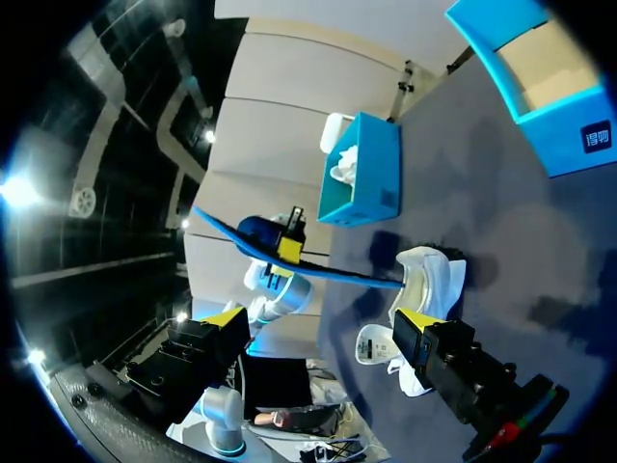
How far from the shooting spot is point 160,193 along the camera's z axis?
3875 millimetres

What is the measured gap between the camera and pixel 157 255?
4.16 m

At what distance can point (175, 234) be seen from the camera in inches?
188.73

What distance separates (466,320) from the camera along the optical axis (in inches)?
10.28

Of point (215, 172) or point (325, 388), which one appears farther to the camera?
point (215, 172)

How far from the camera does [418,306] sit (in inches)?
13.48

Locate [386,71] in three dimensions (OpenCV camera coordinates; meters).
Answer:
(0.712, -1.834, 1.612)

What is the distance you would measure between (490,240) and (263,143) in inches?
80.41

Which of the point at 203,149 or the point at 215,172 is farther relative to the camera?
the point at 203,149

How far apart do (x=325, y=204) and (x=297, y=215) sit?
0.56 m

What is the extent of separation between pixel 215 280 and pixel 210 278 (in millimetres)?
53

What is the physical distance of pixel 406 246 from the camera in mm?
475

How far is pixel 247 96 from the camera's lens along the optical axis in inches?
63.31

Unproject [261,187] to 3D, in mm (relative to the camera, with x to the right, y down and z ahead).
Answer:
(-593, -490, 1902)

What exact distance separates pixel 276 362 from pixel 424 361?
3.634ft

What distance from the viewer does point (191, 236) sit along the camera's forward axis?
1550 mm

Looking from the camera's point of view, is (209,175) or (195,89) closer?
(209,175)

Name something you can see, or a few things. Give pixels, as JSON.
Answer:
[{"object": "insole", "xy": [318, 271]}]
